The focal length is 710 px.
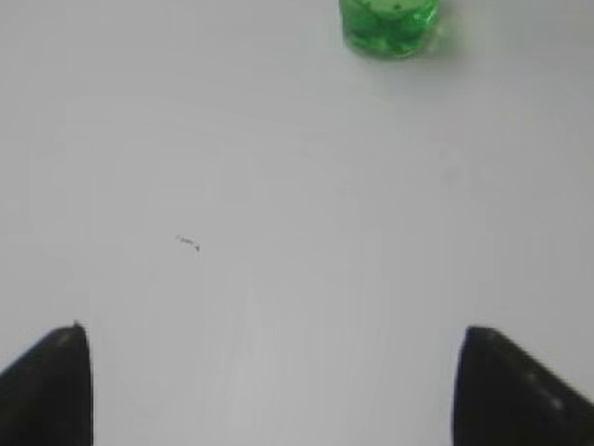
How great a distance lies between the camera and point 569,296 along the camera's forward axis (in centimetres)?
36.8

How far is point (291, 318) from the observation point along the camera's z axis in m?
0.37

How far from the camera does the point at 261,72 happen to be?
1.488 feet

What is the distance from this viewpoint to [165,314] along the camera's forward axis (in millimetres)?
370

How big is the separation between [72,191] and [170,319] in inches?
4.04

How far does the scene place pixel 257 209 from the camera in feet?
1.32

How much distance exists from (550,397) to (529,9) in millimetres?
423

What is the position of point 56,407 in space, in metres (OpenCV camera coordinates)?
(-0.034, 0.026, 0.101)

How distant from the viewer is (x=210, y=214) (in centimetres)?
40.0

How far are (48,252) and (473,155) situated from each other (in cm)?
24.4

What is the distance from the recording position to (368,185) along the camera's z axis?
407 mm

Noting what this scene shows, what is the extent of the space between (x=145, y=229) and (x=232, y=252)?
0.172 feet

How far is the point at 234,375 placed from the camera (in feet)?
1.16

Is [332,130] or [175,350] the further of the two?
[332,130]

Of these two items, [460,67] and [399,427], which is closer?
[399,427]

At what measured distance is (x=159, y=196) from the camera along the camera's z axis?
0.41m

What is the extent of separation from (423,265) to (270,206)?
0.09 m

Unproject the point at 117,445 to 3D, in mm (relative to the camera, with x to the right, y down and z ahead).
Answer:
(-84, 104, 337)

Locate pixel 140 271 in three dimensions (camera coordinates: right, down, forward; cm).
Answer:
(-8.4, 2.6, 38.3)

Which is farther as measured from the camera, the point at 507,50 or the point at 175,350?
the point at 507,50

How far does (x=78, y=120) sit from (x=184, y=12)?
11.1 centimetres
